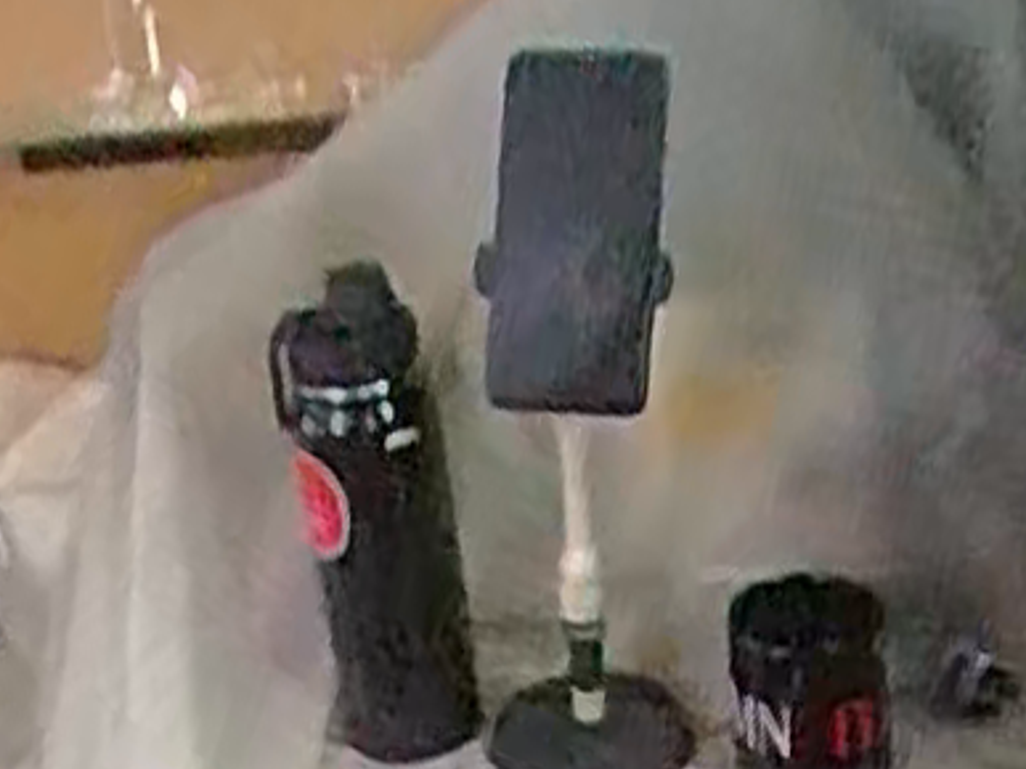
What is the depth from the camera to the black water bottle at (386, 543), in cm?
104.6
